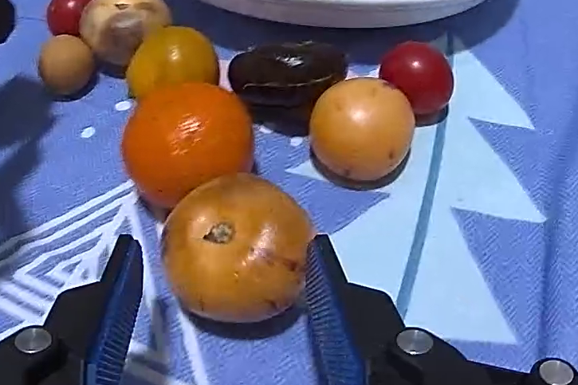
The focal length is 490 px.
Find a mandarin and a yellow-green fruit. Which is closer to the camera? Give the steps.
Mandarin: at (186, 143), depth ≈ 15.2 cm
Yellow-green fruit: at (174, 59), depth ≈ 18.6 cm
Comparison: 15.2 < 18.6
Closer to the camera: mandarin
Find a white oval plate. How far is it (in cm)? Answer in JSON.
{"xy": [381, 14], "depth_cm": 20.5}
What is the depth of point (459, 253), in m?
0.150
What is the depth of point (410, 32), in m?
0.239
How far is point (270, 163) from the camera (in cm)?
18.8
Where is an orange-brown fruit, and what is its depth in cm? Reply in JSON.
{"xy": [233, 266], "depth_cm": 12.0}
